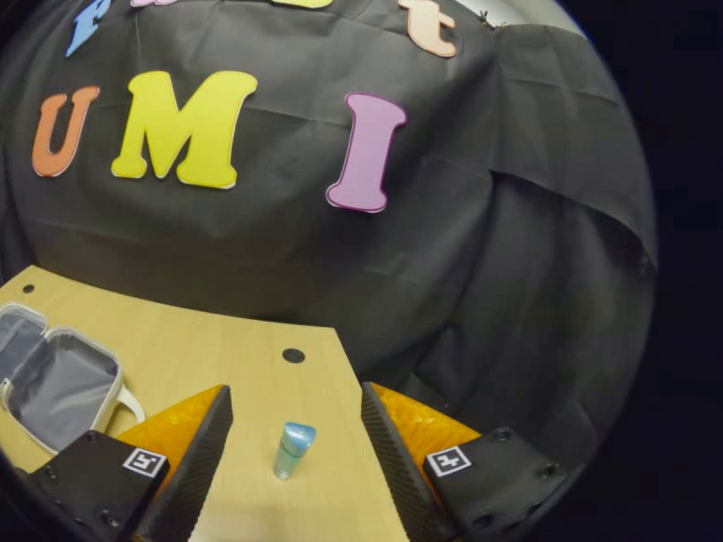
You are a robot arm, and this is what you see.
In this image, the spot at pixel (487, 170) is behind the light blue skin care tube at pixel (293, 448) by roughly 0.571 m.
The z-distance from the camera to the spot at pixel (165, 96) is 0.506 m.
The scene depth at the spot at pixel (96, 261) is 0.579 m.
From the lens, the spot at pixel (413, 352) is about 1.066 m away.
Taking the spot at pixel (228, 477) as the reference, the spot at pixel (355, 352) is farther away by 0.630 m.
